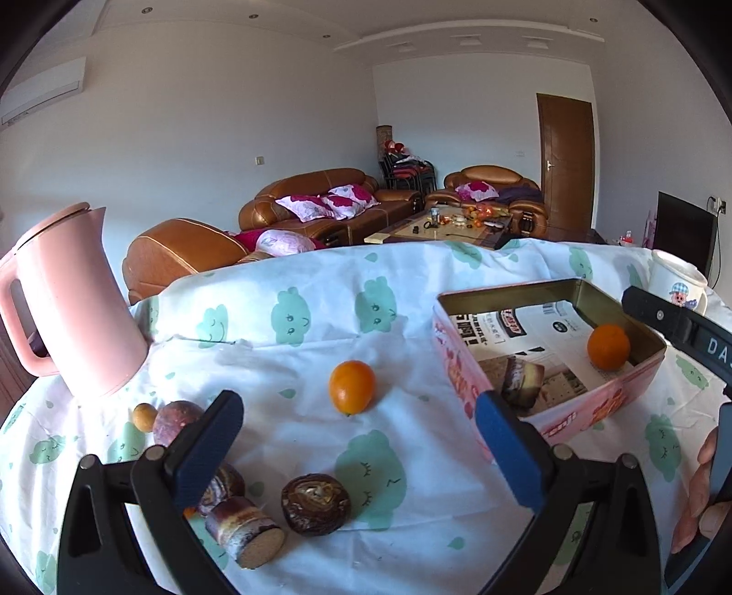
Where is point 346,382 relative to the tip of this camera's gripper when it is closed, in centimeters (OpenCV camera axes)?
(-0.8, 1.4, 6.2)

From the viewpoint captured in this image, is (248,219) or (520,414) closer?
(520,414)

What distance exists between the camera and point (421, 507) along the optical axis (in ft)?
0.417

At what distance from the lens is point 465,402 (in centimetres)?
18.3

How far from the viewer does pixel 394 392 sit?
0.207 meters

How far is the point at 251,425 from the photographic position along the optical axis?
0.191 metres

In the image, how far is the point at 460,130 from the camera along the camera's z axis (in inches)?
131.57

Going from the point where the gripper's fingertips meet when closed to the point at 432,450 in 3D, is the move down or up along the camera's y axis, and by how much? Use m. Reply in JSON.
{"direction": "down", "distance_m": 0.054}

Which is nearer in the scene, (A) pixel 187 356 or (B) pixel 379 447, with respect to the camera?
(B) pixel 379 447

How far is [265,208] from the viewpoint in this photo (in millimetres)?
2275

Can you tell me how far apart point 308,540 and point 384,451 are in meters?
0.076

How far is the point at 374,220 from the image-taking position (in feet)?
8.370

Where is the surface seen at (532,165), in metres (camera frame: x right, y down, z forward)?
(2.535, -2.147, 3.069)

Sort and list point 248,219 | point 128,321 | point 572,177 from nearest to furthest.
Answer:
1. point 128,321
2. point 248,219
3. point 572,177

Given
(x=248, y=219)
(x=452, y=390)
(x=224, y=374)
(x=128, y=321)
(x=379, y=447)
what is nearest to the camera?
(x=379, y=447)

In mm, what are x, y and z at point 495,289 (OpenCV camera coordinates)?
(134, -23, 248)

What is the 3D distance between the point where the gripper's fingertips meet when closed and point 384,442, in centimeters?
6.8

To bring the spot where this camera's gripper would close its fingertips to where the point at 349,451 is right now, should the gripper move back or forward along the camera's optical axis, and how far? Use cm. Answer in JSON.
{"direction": "forward", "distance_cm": 3.8}

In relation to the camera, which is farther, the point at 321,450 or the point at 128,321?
the point at 128,321

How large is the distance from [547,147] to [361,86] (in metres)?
2.952

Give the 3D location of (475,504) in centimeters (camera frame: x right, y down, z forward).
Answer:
(6.7, 10.9, 12.2)

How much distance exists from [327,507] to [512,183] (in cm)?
404.7

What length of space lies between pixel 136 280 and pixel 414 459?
5.856ft

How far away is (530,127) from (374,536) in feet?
15.060

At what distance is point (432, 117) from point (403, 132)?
0.541m

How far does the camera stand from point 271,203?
7.543 feet

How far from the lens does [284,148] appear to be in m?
2.611
